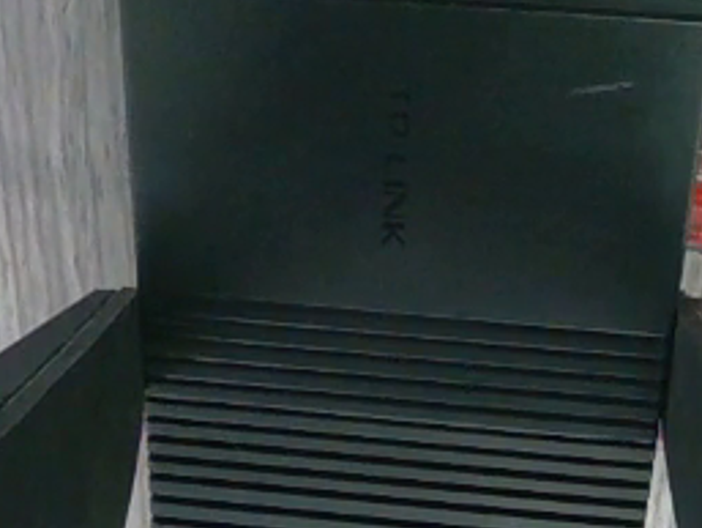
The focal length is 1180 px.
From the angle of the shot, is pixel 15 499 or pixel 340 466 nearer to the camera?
pixel 15 499

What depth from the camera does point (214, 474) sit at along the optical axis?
155mm

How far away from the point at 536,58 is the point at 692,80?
0.054 feet

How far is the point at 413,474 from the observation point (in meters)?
0.150

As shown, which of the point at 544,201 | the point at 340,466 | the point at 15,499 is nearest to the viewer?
the point at 15,499

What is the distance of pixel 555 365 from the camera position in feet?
0.457

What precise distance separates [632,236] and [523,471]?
3.5cm

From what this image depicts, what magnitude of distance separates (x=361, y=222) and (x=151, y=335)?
0.103 ft

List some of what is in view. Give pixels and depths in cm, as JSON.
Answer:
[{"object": "switch", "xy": [438, 58], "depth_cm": 12.4}]

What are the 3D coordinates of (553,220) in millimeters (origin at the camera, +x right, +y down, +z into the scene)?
(23, -5, 131)

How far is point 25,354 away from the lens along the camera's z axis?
12.0 cm

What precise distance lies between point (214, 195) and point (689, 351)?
0.183 feet

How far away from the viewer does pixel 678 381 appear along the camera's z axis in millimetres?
129

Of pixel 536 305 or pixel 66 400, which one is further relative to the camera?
pixel 536 305

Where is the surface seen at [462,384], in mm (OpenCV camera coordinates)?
(14, 14, 143)

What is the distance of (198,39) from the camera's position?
0.128 meters

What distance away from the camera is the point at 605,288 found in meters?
0.134

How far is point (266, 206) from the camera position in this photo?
0.447ft
